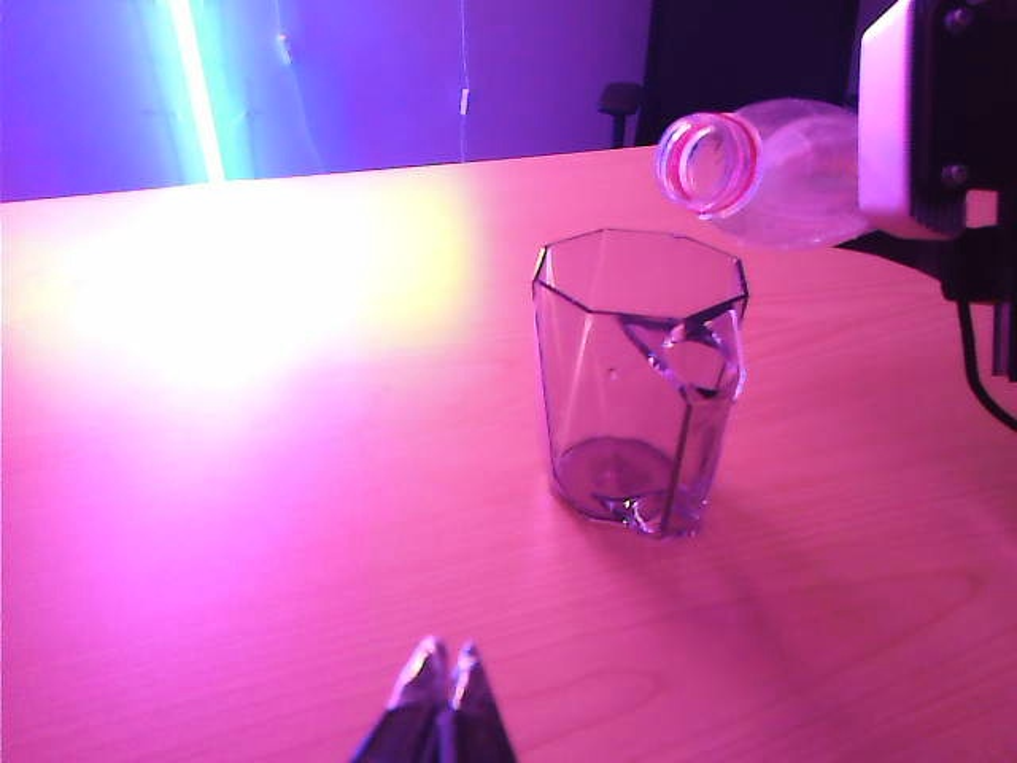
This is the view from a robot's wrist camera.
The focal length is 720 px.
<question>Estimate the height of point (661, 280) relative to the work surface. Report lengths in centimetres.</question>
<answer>9.0</answer>
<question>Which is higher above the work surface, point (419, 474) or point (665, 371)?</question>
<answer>point (665, 371)</answer>
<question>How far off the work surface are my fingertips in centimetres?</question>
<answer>13.1</answer>
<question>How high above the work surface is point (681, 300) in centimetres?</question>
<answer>8.4</answer>
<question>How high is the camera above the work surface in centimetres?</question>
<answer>21.5</answer>
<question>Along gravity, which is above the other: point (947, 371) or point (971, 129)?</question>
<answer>point (971, 129)</answer>
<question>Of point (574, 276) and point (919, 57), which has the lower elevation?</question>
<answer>point (574, 276)</answer>
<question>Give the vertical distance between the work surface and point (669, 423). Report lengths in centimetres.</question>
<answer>7.0</answer>
